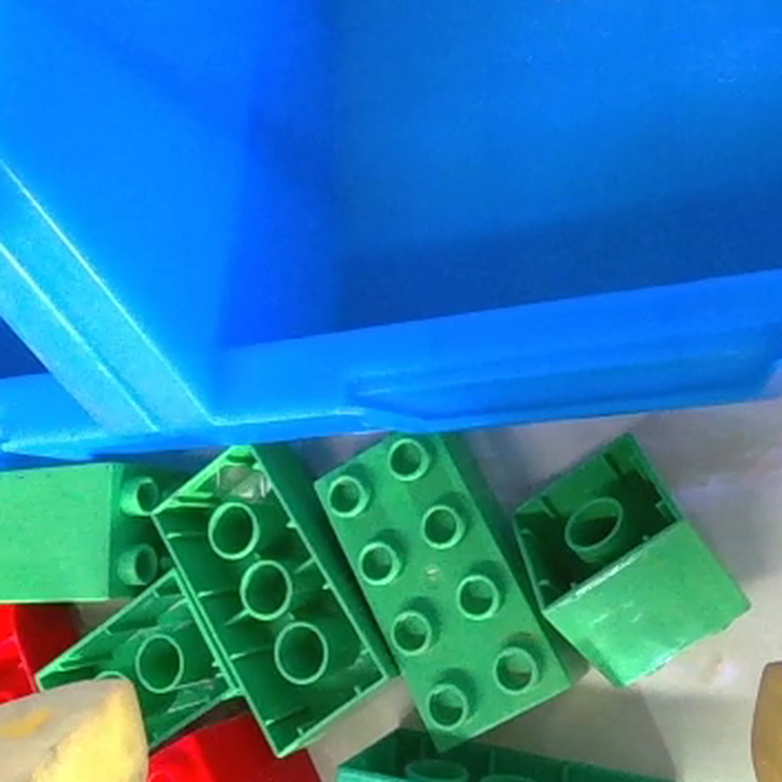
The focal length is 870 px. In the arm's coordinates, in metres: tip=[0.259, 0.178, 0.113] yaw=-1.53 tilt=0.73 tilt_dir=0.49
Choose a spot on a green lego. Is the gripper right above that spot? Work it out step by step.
Green lego: pixel (630, 583)
Going straight down, the gripper lands at: (593, 646)
Gap right in the image: about 0.008 m
Gap up in the image: about 0.012 m
Image right, in the arm's axes = (cos(yaw), sin(yaw)) = (cos(-1.53), sin(-1.53)) = (0.041, -0.999)
Image up, in the arm's axes = (-sin(yaw), cos(yaw)) = (0.999, 0.041)
Move = gap right * image right + gap up * image up = 0.008 * (0.041, -0.999) + 0.012 * (0.999, 0.041) = (0.012, -0.008) m
Target = tip + move = (0.259, 0.178) + (0.012, -0.008) = (0.271, 0.170) m
Distance to move = sqrt(0.012^2 + (-0.008)^2) = 0.014 m
Lined up (within 0.02 m)? 0.014 < 0.02, so yes
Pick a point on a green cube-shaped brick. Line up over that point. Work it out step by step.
Green cube-shaped brick: pixel (67, 534)
Going straight down, the gripper lands at: (593, 646)
Gap right in the image: about -0.120 m
Gap up in the image: about 0.025 m
Image right, in the arm's axes = (cos(yaw), sin(yaw)) = (cos(-1.53), sin(-1.53)) = (0.041, -0.999)
Image up, in the arm's axes = (-sin(yaw), cos(yaw)) = (0.999, 0.041)
Move = gap right * image right + gap up * image up = -0.120 * (0.041, -0.999) + 0.025 * (0.999, 0.041) = (0.020, 0.121) m
Target = tip + move = (0.259, 0.178) + (0.020, 0.121) = (0.279, 0.299) m
Distance to move = sqrt(0.020^2 + 0.121^2) = 0.123 m
Lined up already (within 0.02 m)? 0.123 >= 0.02, so no
